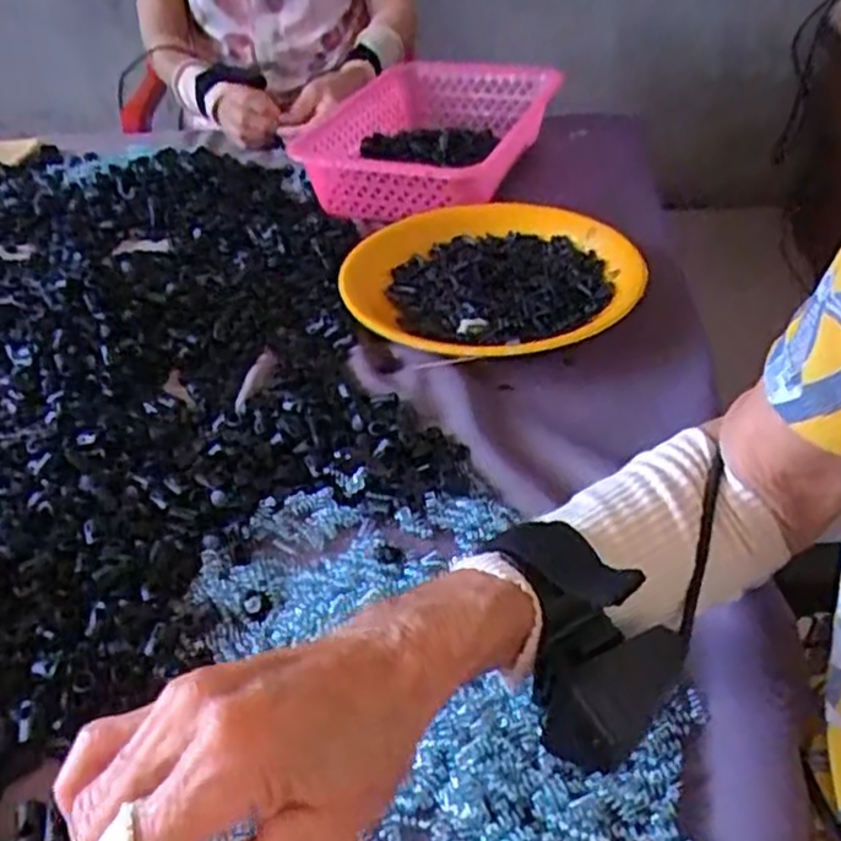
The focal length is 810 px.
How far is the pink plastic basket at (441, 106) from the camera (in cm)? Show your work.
Edge pixels: (287, 143), (562, 84)
Real span: about 30.9 cm
Span in pixels = sqrt((562 - 287)^2 + (143 - 84)^2) = 281 px
Distance from the camera = focal length * real span / span in pixels = 810 * 30.9 / 281 = 89.1 cm
